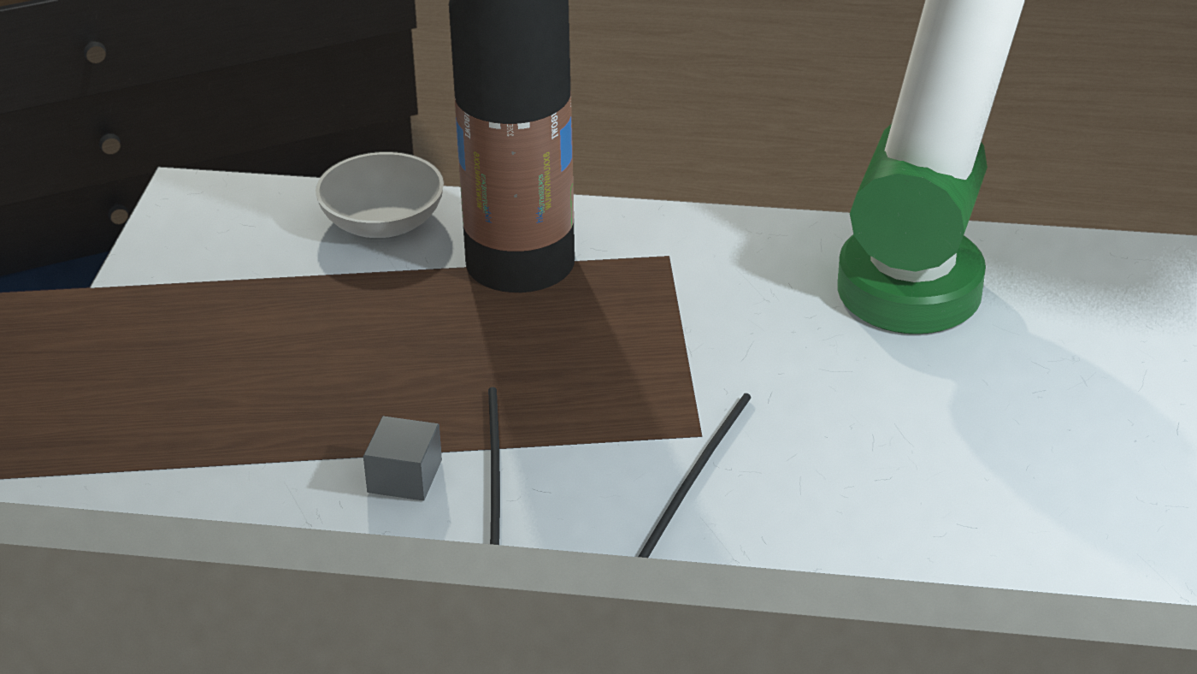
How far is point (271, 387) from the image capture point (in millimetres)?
1495

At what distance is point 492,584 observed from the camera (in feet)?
2.181

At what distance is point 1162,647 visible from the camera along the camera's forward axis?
639mm

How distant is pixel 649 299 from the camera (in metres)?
1.575

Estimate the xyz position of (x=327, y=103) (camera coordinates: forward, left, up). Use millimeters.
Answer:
(2801, 377, 325)

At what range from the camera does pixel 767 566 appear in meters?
1.340

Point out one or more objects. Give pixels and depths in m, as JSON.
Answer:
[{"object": "bowl", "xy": [380, 193], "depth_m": 1.689}]

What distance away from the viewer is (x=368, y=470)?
138.7cm

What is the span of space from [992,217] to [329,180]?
1.752 m

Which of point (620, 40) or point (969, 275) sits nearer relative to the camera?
point (969, 275)

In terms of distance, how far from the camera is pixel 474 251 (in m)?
1.580

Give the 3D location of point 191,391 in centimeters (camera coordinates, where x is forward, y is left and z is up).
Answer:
(149.3, 30.1, -4.0)

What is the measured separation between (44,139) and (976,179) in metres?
1.547

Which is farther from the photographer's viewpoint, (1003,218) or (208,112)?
(1003,218)

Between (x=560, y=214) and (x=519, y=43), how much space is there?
6.38 inches

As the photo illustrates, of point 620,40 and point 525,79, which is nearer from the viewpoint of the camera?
point 525,79

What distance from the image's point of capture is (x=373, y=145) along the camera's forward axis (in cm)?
294.7

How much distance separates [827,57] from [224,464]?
2.355 meters
